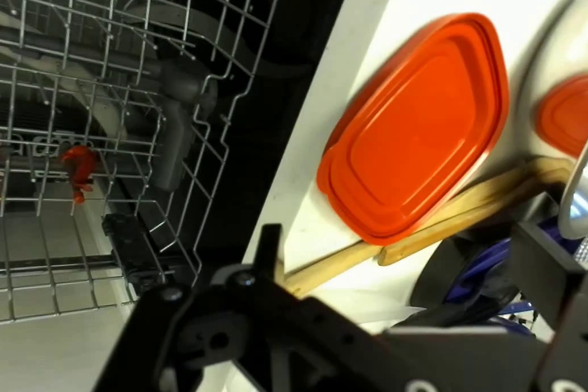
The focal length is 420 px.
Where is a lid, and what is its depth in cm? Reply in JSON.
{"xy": [415, 134], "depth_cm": 31.5}
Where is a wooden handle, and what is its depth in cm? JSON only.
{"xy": [316, 273], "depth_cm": 32.9}
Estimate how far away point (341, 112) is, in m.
0.264
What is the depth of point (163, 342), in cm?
9.0
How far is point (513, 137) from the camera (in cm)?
38.6
